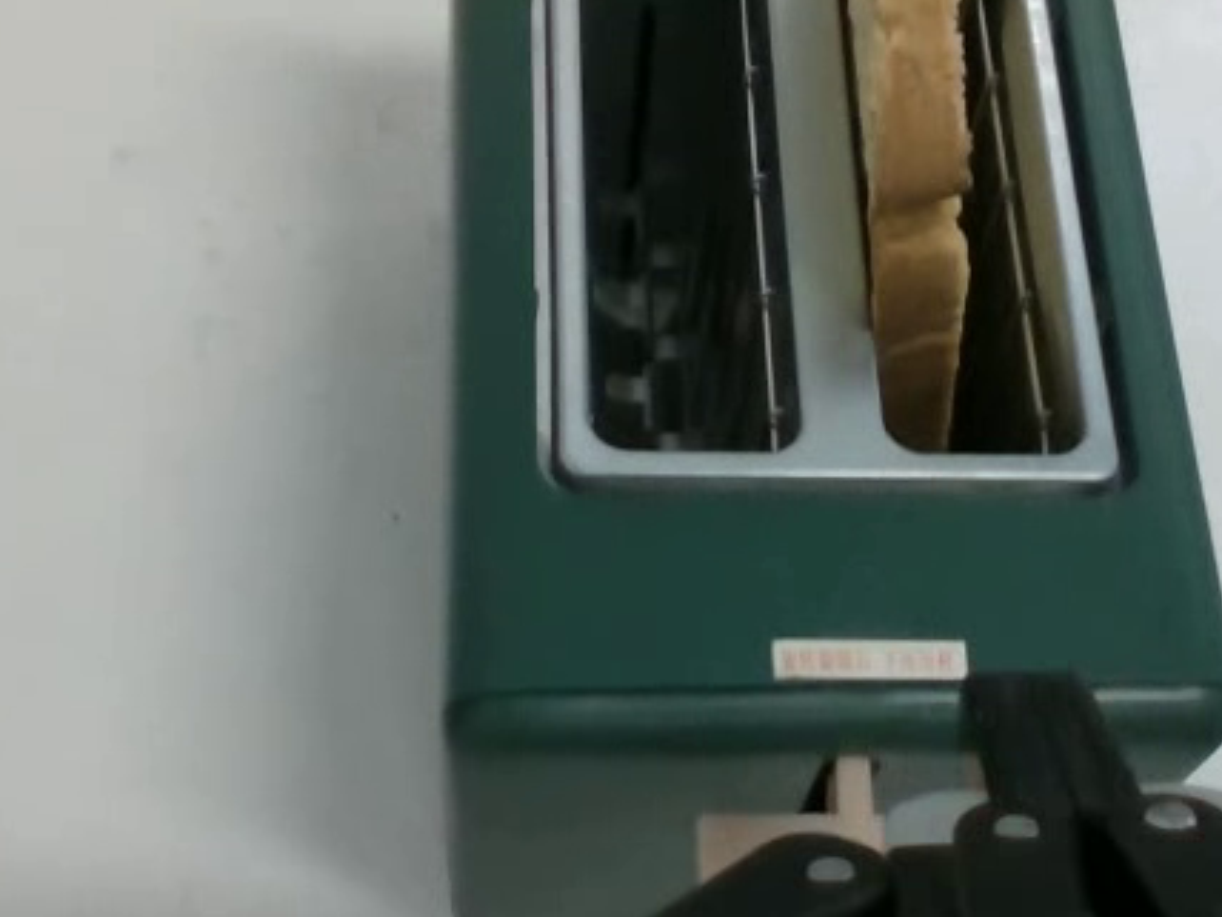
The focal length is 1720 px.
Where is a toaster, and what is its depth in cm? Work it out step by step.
Pixel: (720, 589)
Edges: (455, 414), (1186, 414)
Span in the image = 1186 - 455 = 731 px
Actual span ≈ 12.1 cm
Distance = focal length × actual span / span in the image = 1720 × 12.1 / 731 = 28.5 cm
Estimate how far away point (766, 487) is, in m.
0.275
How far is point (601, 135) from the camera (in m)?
0.387
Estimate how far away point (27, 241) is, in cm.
45.5
